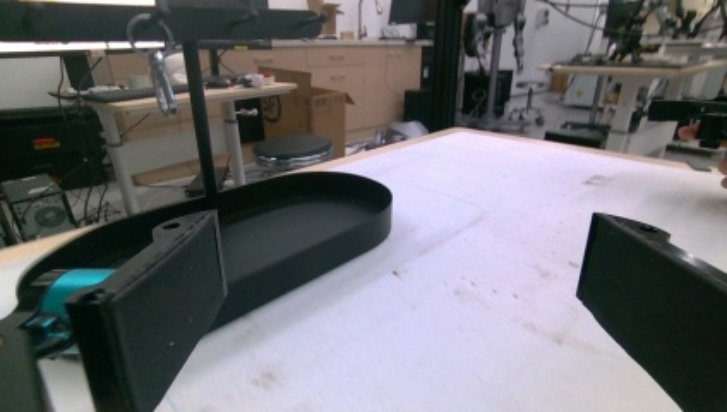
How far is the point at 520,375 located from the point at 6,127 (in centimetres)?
275.3

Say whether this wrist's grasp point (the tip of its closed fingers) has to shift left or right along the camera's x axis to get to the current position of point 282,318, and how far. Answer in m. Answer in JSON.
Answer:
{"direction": "left", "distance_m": 0.064}

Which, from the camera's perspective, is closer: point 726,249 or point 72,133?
point 726,249

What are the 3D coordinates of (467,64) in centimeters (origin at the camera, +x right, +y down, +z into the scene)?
(118.8, -162.5, 426.3)

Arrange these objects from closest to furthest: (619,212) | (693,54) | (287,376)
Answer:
(287,376) < (619,212) < (693,54)

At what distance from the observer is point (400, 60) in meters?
3.469

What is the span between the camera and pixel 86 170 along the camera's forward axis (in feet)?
7.500

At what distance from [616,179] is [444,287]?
0.361 metres

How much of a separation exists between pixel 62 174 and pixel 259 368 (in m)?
2.672

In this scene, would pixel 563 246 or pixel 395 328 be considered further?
pixel 563 246

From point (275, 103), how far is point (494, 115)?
2750 mm

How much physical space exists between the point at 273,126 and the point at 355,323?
2.471 metres

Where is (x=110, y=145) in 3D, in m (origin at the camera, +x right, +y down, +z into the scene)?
(-1.054, -0.254, 1.538)

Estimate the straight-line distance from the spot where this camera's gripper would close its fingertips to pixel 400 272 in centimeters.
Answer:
19.0

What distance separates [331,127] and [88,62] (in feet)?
4.330

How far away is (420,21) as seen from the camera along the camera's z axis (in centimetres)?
346.3

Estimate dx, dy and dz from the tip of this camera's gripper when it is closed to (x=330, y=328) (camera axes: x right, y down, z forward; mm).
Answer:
(-31, 71, 124)

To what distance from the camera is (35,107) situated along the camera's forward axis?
229.9 cm

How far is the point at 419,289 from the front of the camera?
0.905 ft

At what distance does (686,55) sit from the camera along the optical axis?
1926 millimetres

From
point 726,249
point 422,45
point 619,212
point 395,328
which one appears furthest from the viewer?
point 422,45

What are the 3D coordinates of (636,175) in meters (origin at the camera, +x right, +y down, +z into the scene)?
(0.373, -0.041, 0.504)

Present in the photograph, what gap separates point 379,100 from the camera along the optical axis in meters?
3.446

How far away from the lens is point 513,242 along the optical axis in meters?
0.337

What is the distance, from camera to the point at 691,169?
1.737 feet

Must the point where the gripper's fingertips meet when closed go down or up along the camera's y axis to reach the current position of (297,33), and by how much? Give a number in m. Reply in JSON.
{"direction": "up", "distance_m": 0.169}
